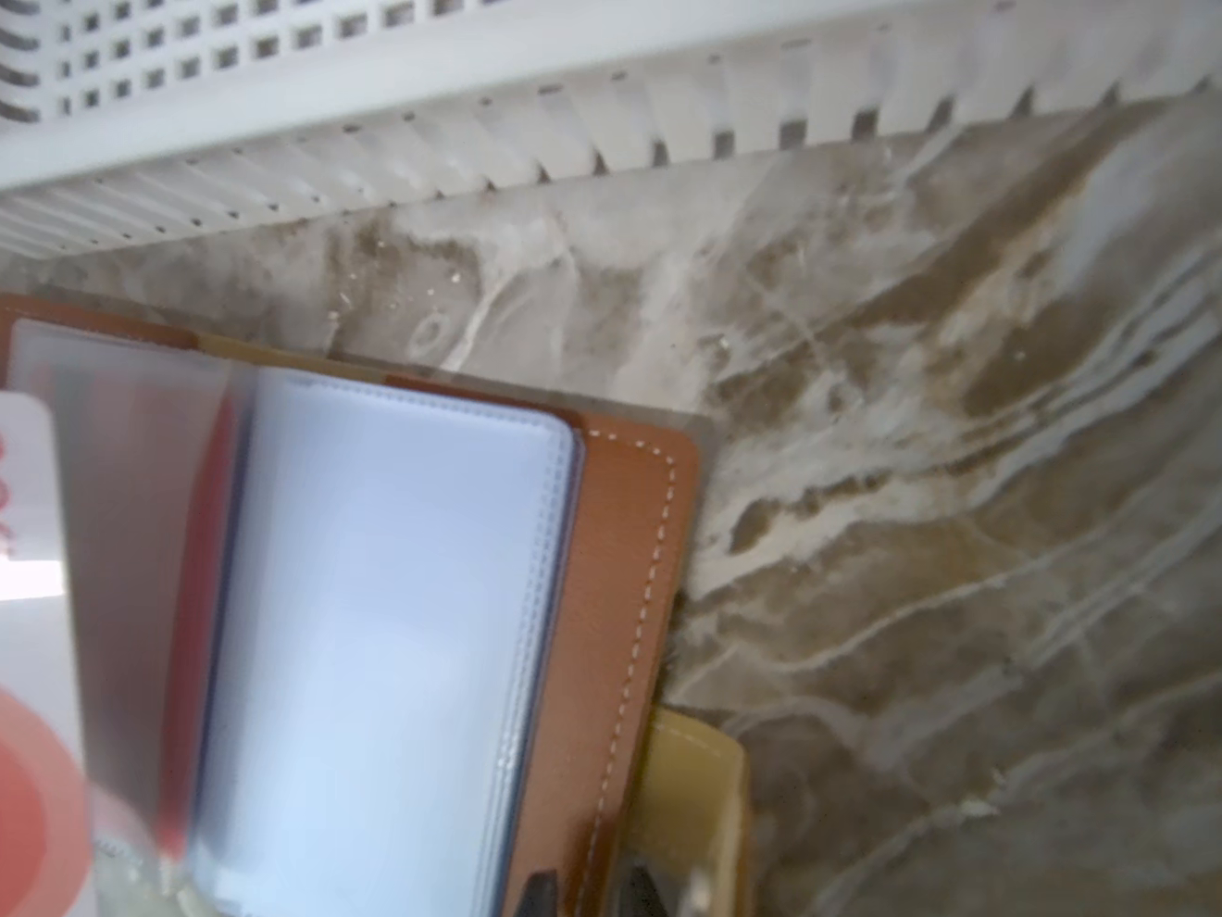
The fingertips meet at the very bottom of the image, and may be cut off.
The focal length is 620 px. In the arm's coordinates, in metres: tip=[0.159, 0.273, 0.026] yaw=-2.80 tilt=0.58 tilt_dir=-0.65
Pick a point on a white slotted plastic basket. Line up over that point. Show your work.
White slotted plastic basket: at (438, 78)
Spot straight below the gripper: (593, 889)
Error right in the picture ≈ -0.004 m
Error up in the picture ≈ 0.097 m
Picture right, in the arm's axes = (cos(yaw), sin(yaw)) = (cos(-2.80), sin(-2.80)) = (-0.942, -0.335)
Picture up, in the arm's axes = (-sin(yaw), cos(yaw)) = (0.335, -0.942)
Move = error right × picture right + error up × picture up = -0.004 × (-0.942, -0.335) + 0.097 × (0.335, -0.942) = (0.036, -0.090) m
Target = tip + move = (0.159, 0.273) + (0.036, -0.090) = (0.195, 0.183) m
Length of the move = √(0.036² + (-0.090)²) = 0.097 m
Lined up already (within 0.02 m)? 0.097 ≥ 0.02, so no
